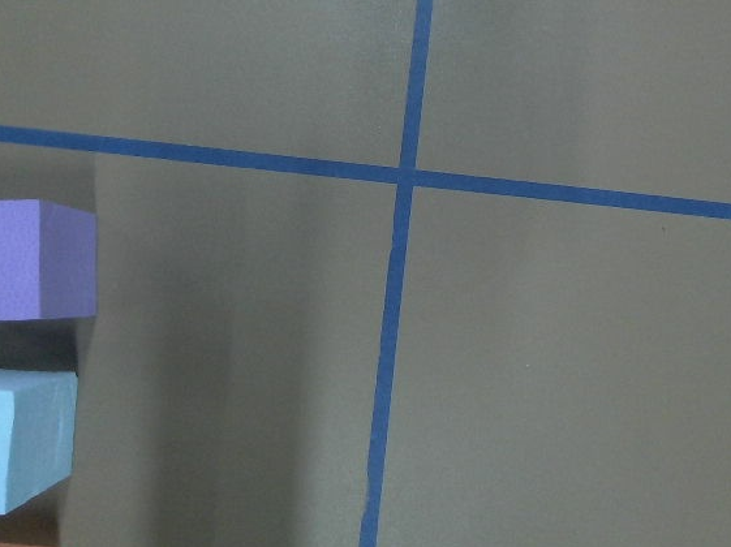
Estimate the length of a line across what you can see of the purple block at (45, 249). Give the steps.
Actual size ≈ 6.0 cm
Opposite edges: (45, 201), (45, 318)
Size in pixels = 318 - 201 = 117 px
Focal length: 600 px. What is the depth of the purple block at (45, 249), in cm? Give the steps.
Distance = focal length × actual size / size in pixels = 600 × 6.0 / 117 = 30.8 cm
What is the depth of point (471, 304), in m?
0.373
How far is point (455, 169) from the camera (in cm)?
37.7
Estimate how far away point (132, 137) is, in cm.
36.7
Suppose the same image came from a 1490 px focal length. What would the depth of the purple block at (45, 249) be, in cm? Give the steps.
Distance = focal length × actual size / size in pixels = 1490 × 6.0 / 117 = 76.4 cm
